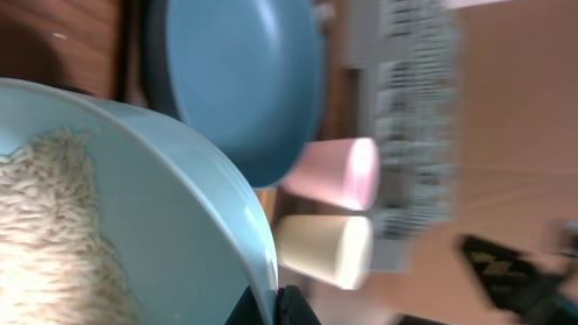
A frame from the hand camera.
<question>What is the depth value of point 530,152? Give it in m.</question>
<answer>The camera is 0.909 meters from point 530,152.</answer>
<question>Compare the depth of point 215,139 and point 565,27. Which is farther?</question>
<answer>Point 565,27 is farther.</answer>
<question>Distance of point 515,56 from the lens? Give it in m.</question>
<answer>It's roughly 0.914 meters from the lens.</answer>
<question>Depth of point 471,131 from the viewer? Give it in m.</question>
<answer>Point 471,131 sits about 0.968 meters away.</answer>
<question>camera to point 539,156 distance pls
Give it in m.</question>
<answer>Close to 0.902 meters.</answer>
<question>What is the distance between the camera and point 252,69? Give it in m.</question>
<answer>Roughly 0.360 meters from the viewpoint.</answer>
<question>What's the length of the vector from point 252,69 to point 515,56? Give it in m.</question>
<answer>They're about 0.807 meters apart.</answer>
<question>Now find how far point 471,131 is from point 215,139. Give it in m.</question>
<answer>0.832 meters</answer>
